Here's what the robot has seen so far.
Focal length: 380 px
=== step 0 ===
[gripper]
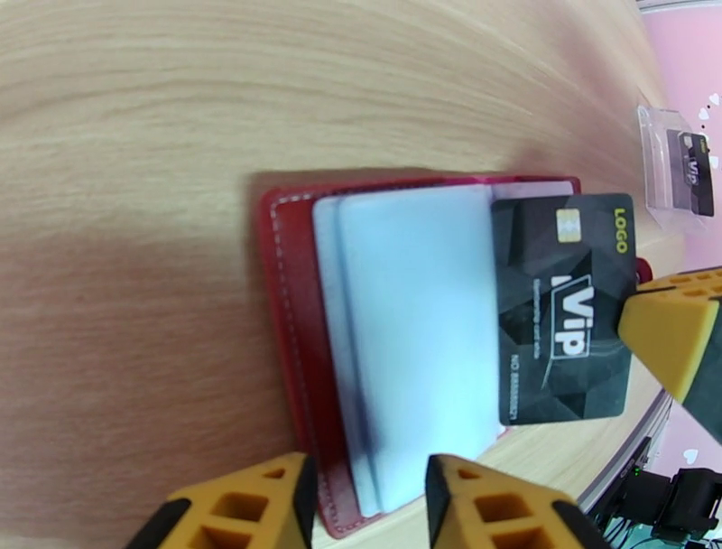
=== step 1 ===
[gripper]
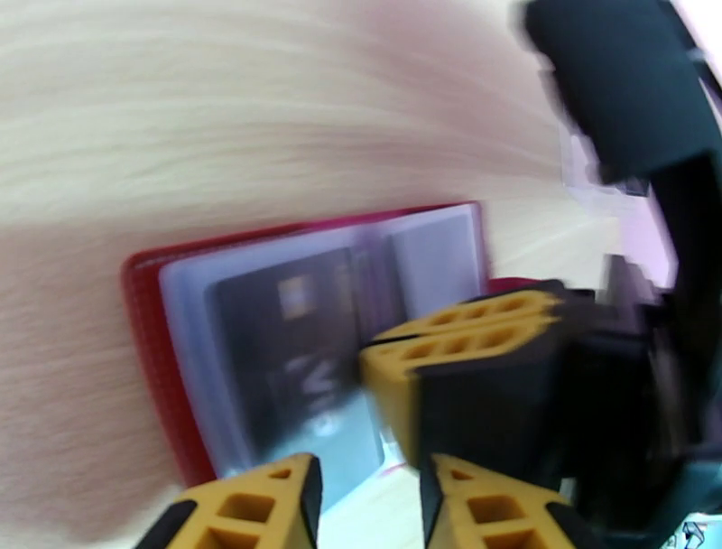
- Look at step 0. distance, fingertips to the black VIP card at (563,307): 3.3 inches.
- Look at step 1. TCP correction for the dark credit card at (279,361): Left by 1.0 inches, up by 0.7 inches.
